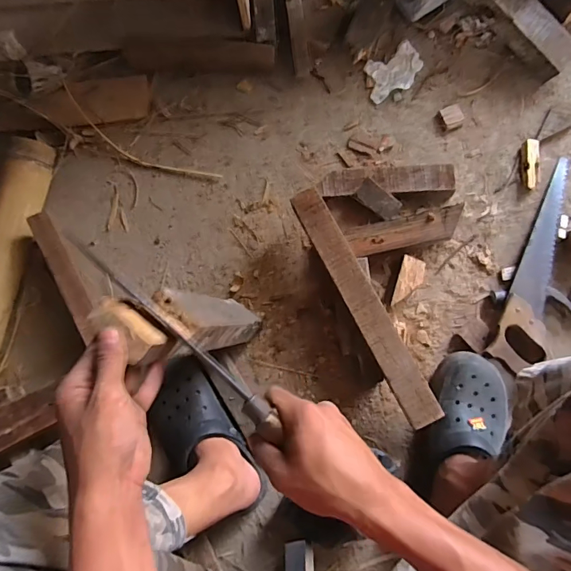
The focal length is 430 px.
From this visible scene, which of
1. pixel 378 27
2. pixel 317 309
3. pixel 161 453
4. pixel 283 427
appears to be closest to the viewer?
pixel 283 427

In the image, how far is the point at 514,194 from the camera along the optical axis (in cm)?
77.5

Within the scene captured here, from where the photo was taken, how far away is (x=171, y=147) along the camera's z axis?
842 mm

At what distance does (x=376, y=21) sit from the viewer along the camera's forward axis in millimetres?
830

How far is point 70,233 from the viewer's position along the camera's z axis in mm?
772

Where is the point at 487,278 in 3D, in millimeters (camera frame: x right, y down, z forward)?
(356, -12, 753)

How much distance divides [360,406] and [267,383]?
0.164 m

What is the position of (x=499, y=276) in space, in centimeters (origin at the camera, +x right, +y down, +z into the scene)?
(37.8, -1.6, 75.1)

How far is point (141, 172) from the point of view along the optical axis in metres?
0.840

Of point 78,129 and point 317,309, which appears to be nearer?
point 317,309

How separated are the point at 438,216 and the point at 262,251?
1.039ft

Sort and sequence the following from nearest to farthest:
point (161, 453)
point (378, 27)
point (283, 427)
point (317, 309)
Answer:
point (283, 427)
point (161, 453)
point (317, 309)
point (378, 27)

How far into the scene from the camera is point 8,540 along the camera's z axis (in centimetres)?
34.6

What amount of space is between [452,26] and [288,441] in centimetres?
86.7

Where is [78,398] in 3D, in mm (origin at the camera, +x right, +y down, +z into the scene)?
(-157, 86, 323)

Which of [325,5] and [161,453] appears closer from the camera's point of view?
[161,453]

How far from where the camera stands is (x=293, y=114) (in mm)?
834

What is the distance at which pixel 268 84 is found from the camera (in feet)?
2.764

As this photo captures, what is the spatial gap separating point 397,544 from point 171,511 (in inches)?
11.79

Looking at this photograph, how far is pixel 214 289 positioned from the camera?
2.581 feet

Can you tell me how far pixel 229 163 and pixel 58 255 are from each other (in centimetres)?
35.1

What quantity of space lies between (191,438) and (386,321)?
0.334m

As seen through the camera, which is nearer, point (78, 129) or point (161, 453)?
point (161, 453)
